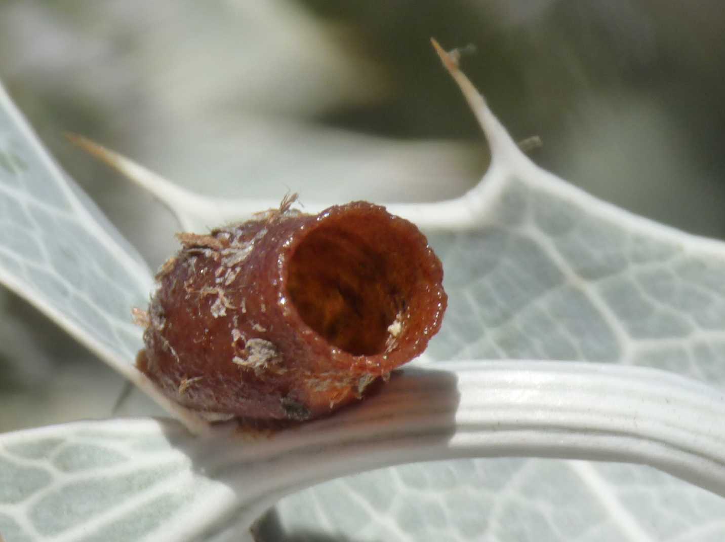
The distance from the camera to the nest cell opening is 4 cm.
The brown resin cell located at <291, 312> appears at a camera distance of 3 cm.
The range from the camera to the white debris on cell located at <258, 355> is 3 cm.
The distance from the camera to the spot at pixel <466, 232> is 5 cm.
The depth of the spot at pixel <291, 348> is 3 cm.
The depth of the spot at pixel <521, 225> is 5 cm.
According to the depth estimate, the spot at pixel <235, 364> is 3 cm from the camera.
